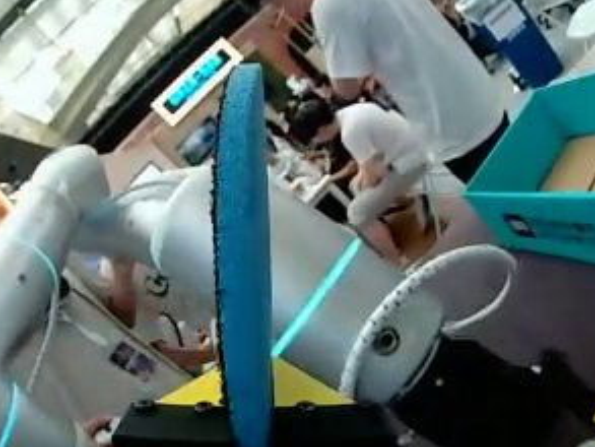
Give me the depth of the spot at (x=212, y=29).
7.11 m
Give the depth of the spot at (x=378, y=364) relative to the camera.
0.24 m
Give me the depth of the spot at (x=23, y=1).
4.50 m
